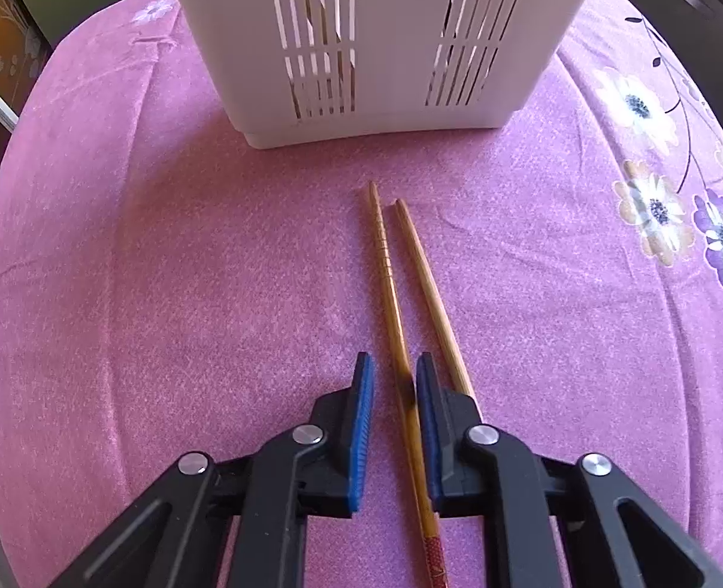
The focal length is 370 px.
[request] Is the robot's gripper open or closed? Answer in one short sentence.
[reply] The gripper is open.
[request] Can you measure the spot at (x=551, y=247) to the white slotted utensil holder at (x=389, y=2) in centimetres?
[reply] 11.9
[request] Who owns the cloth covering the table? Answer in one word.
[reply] Unknown
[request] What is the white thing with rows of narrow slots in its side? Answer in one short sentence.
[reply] It looks like a plastic basket or container.
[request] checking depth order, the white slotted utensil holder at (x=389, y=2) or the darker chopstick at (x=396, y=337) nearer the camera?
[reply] white slotted utensil holder
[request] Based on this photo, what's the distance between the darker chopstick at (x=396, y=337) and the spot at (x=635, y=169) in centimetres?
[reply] 16.7
